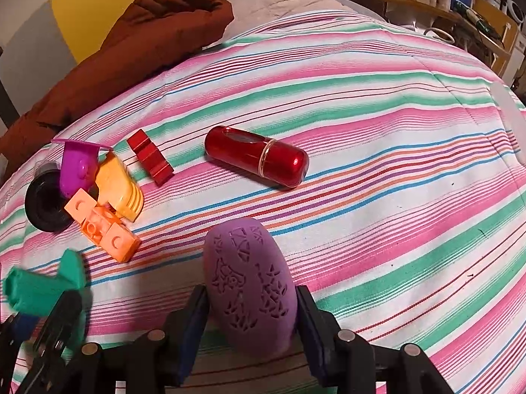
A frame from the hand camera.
Prompt: narrower than 5 cm, the red capsule case located at x=281, y=162? Format: JSON
Response: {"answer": true}

Prompt: what depth is the red block located at x=149, y=156 at
[cm] Format: JSON
Response: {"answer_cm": 14.6}

